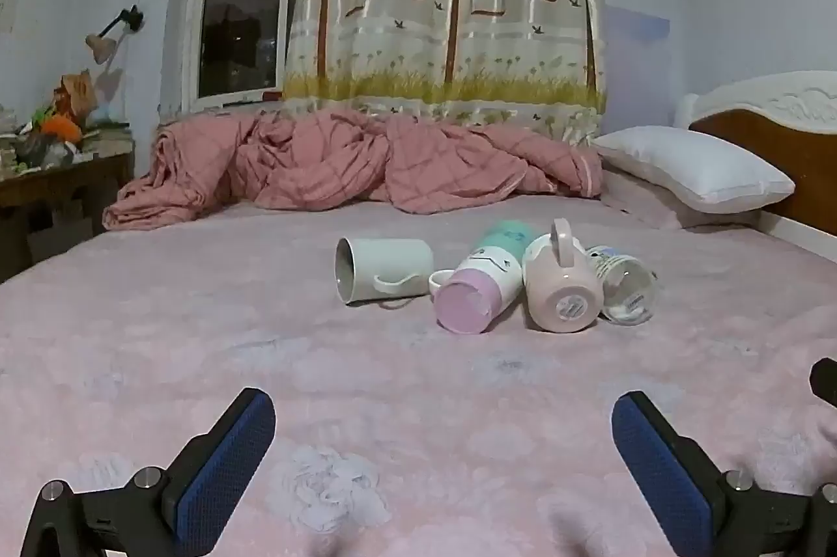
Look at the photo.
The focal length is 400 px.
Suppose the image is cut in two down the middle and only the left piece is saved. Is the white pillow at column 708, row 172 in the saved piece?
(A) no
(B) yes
A
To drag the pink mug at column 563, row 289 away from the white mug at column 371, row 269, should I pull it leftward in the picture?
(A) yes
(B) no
B
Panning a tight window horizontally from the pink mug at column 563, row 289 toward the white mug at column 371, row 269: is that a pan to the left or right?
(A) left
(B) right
A
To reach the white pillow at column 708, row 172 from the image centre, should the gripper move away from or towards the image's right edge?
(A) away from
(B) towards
B
